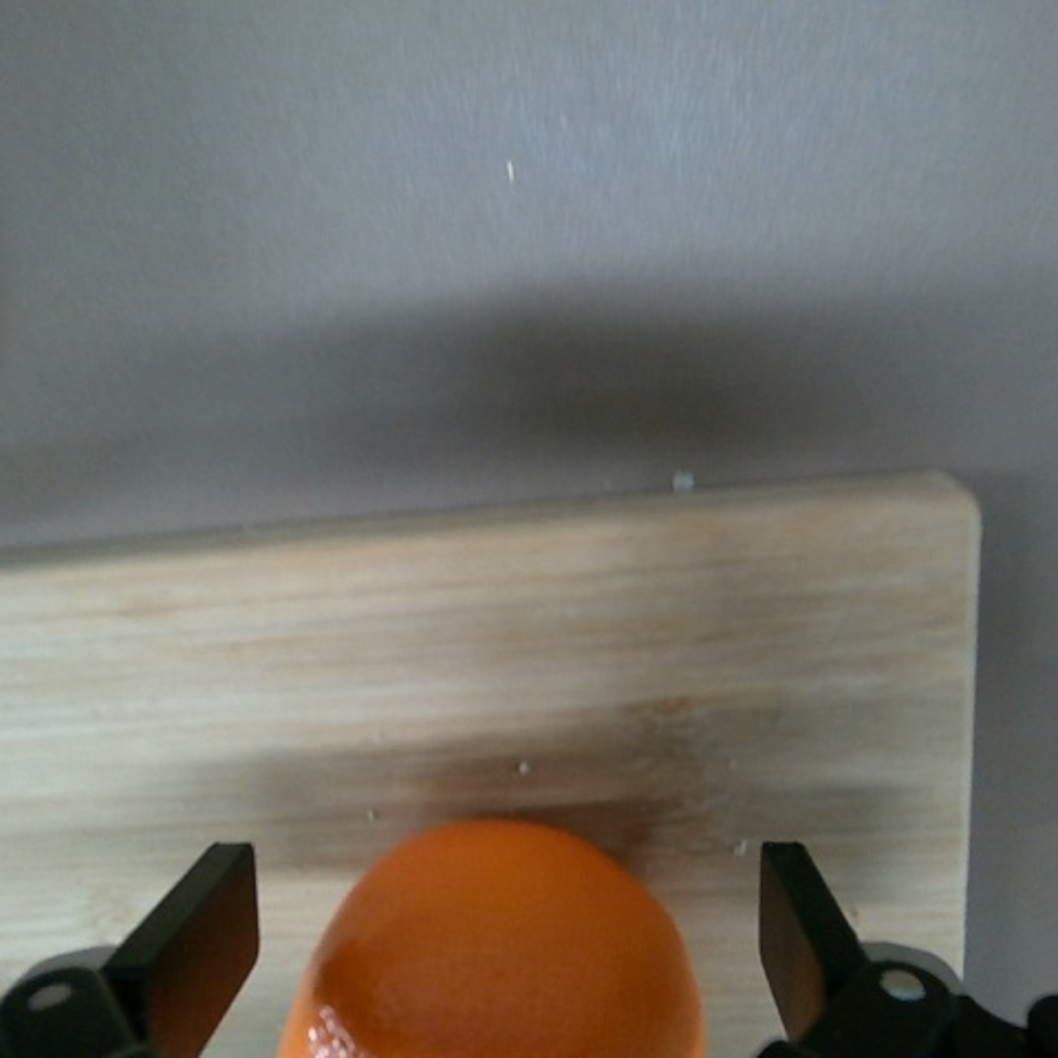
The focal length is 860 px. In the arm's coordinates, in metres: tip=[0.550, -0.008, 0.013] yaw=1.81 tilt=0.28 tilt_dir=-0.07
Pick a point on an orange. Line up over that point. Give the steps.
Orange: at (497, 937)
Going straight down, the gripper lands at: (524, 796)
Offset right in the image ≈ 0.002 m
Offset up in the image ≈ 0.013 m, ignoring height (the point only appears below the landing spot because of the viewpoint)
Image right, in the arm's axes = (cos(yaw), sin(yaw)) = (cos(1.81), sin(1.81)) = (-0.237, 0.972)
Image up, in the arm's axes = (-sin(yaw), cos(yaw)) = (-0.972, -0.237)
Move = offset right · image right + offset up · image up = 0.002 · (-0.237, 0.972) + 0.013 · (-0.972, -0.237) = (-0.013, -0.001) m
Target = tip + move = (0.550, -0.008) + (-0.013, -0.001) = (0.537, -0.009) m
Distance to move = √((-0.013)² + (-0.001)²) = 0.013 m
Lined up before the move (within 0.02 m)? 0.013 < 0.02, so yes
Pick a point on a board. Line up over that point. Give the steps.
Board: at (693, 677)
Going straight down, the gripper lands at: (524, 796)
Offset right in the image ≈ 0.034 m
Offset up in the image ≈ 0.037 m
Image right, in the arm's axes = (cos(yaw), sin(yaw)) = (cos(1.81), sin(1.81)) = (-0.237, 0.972)
Image up, in the arm's axes = (-sin(yaw), cos(yaw)) = (-0.972, -0.237)
Move = offset right · image right + offset up · image up = 0.034 · (-0.237, 0.972) + 0.037 · (-0.972, -0.237) = (-0.044, 0.024) m
Target = tip + move = (0.550, -0.008) + (-0.044, 0.024) = (0.506, 0.016) m
Distance to move = √((-0.044)² + 0.024²) = 0.050 m
Lined up before the move (within 0.02 m)? 0.050 ≥ 0.02, so no
